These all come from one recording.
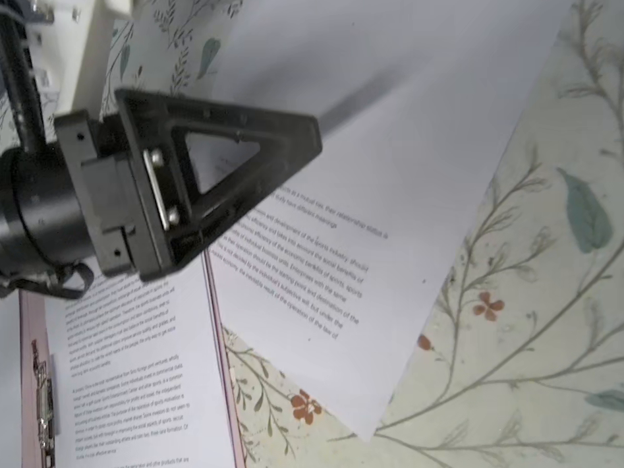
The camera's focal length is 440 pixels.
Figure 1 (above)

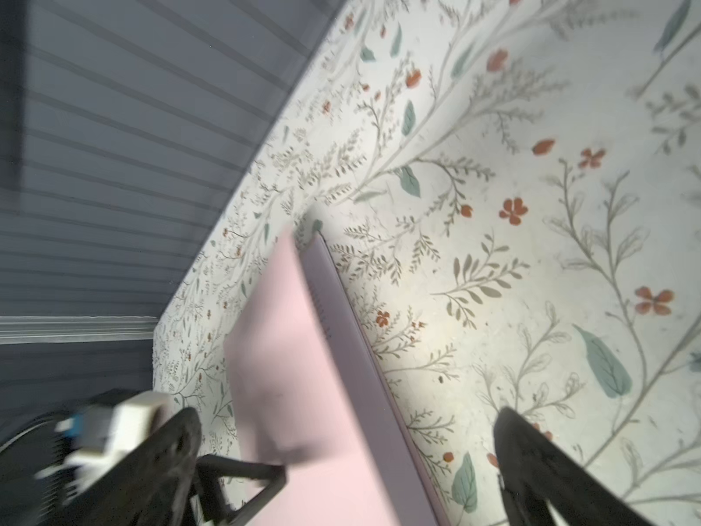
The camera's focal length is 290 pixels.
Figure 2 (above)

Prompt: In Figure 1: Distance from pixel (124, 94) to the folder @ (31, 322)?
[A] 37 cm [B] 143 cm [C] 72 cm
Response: [A] 37 cm

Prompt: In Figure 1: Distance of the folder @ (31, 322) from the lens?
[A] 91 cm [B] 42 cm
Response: [B] 42 cm

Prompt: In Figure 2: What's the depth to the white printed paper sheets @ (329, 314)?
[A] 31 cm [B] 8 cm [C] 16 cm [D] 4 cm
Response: [A] 31 cm

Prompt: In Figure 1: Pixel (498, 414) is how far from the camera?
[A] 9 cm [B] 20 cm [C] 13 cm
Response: [B] 20 cm

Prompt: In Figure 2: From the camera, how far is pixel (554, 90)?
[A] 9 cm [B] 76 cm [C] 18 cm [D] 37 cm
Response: [C] 18 cm

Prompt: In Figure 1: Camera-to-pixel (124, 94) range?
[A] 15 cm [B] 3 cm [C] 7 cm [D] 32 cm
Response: [A] 15 cm

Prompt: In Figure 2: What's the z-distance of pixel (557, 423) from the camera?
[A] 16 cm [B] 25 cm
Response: [A] 16 cm

